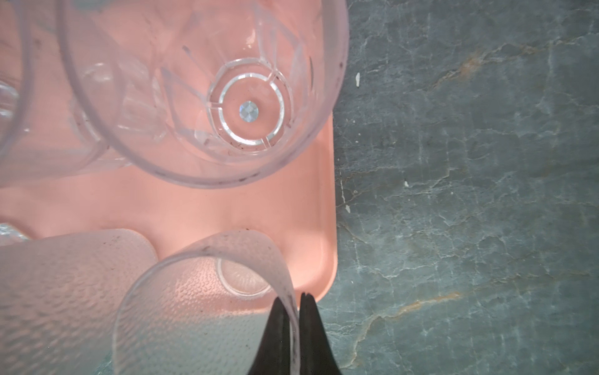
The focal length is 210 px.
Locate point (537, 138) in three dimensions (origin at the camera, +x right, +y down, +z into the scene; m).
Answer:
(0.190, -0.035, 0.163)

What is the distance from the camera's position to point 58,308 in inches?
3.32

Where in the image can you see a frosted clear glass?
[181, 308]

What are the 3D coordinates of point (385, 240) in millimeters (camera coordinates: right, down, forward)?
(73, 40, 166)

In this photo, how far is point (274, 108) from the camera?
5.88 inches

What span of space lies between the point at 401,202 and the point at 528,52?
0.458ft

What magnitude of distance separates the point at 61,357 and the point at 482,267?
0.262 m

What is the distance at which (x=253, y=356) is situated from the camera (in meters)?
0.110

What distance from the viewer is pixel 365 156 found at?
15.9cm

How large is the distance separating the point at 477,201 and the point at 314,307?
16.4 cm

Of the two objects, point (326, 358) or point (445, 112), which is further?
point (445, 112)

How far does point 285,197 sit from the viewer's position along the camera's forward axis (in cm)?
15.6

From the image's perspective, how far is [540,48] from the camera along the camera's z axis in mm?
156

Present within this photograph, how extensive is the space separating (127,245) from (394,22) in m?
0.233

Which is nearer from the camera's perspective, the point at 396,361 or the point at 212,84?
the point at 212,84

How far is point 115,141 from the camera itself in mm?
64

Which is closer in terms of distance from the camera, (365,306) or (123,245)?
(123,245)

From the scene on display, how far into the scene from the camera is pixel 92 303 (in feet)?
0.325
